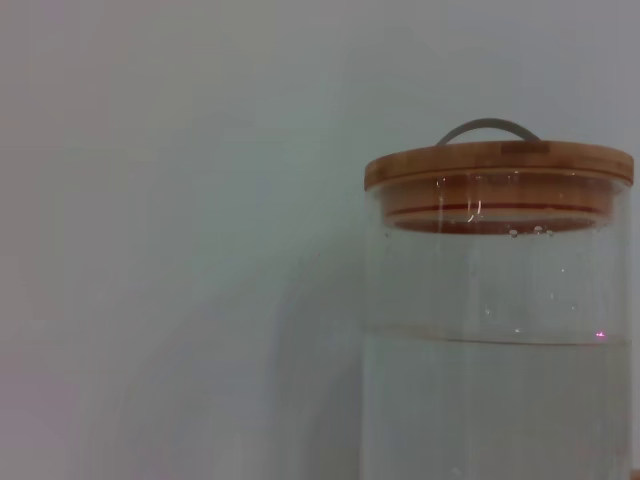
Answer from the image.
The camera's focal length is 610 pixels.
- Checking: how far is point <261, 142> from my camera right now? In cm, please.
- I'd say 46.8 centimeters.
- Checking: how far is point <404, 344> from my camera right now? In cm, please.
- I'd say 33.5 centimeters.
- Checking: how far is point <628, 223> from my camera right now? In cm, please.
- I'd say 52.3 centimeters.
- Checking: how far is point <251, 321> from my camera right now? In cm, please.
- I'd say 45.7 centimeters.
